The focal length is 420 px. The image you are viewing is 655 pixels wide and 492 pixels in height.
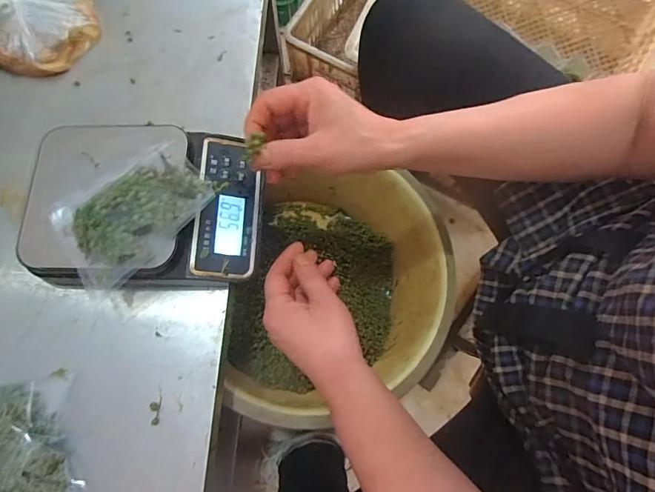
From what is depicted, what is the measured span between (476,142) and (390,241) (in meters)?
0.321

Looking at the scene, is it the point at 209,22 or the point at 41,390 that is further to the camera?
the point at 209,22

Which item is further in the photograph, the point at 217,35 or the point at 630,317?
the point at 217,35

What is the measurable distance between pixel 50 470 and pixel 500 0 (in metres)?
0.998

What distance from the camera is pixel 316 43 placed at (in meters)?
0.879

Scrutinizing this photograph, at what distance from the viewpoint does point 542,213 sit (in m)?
0.433

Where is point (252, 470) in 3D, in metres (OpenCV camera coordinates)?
(-0.131, 0.392, 0.730)

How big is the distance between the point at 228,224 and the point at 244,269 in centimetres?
4.8

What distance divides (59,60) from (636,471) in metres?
0.652

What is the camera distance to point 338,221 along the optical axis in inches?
27.19

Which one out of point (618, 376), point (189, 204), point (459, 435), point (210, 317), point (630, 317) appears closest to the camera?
point (630, 317)

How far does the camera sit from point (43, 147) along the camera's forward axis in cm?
41.2

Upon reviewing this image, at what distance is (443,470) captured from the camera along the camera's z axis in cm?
31.1

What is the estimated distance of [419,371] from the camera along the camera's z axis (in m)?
0.502

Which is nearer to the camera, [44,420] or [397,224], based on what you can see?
[44,420]

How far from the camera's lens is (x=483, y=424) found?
0.487 m

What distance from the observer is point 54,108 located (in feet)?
1.585

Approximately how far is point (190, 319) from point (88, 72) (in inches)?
12.82

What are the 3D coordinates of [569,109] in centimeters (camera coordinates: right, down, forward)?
(19.2, -10.8, 33.2)

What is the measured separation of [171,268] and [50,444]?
7.21 inches

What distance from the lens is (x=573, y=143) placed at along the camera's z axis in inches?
13.32

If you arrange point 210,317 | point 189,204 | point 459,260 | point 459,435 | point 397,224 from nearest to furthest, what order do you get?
point 189,204 → point 210,317 → point 459,435 → point 397,224 → point 459,260

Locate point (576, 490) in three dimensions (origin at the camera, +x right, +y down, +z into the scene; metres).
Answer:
(0.199, 0.196, 0.336)
